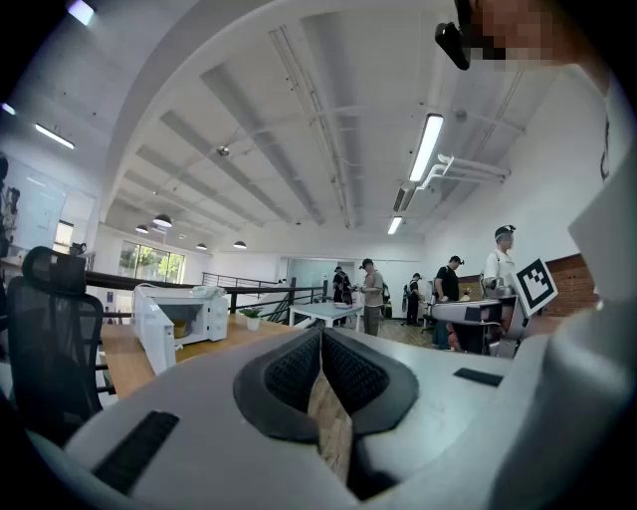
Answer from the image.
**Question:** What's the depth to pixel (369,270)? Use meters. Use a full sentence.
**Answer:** Pixel (369,270) lies at roughly 3.036 meters from the camera.

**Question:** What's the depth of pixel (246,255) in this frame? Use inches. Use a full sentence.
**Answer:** Pixel (246,255) sits 239.7 inches from the camera.

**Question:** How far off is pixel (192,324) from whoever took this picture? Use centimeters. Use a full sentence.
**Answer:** Pixel (192,324) appears at a camera distance of 68.1 centimeters.

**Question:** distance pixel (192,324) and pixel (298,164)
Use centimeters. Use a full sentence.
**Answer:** From pixel (192,324) to pixel (298,164) it is 341.6 centimeters.

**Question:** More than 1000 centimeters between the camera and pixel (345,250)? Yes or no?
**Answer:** No.

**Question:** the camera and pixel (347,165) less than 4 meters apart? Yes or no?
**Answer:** Yes.

